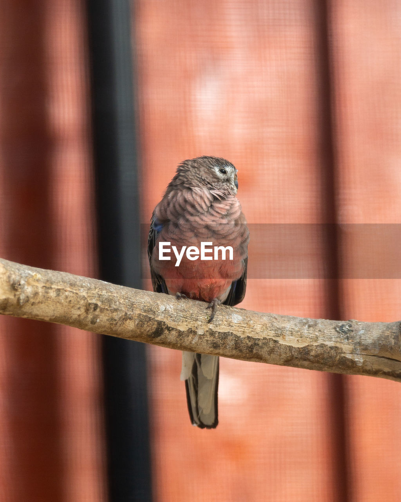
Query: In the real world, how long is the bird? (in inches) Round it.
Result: 7
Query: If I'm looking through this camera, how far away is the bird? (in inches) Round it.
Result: 13
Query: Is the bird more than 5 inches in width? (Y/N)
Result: N
